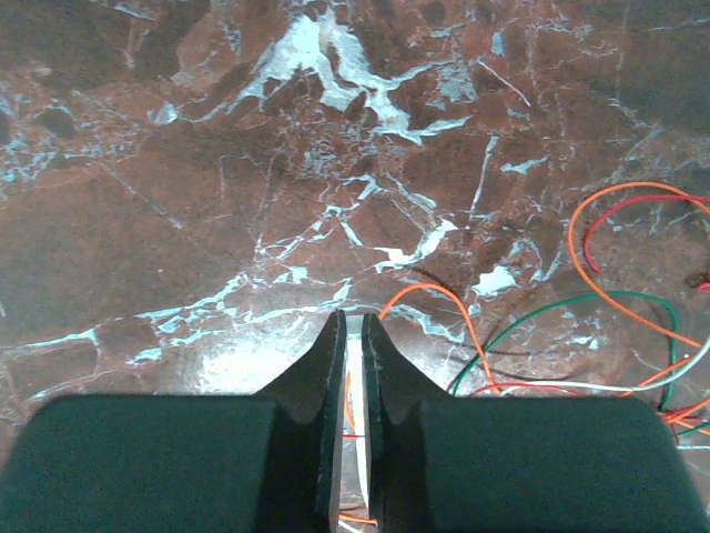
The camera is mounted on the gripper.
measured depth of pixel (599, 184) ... 20.5 centimetres
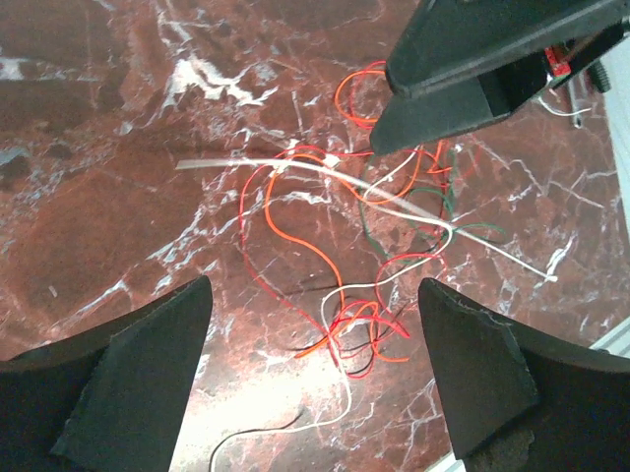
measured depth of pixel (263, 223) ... 31.7 centimetres
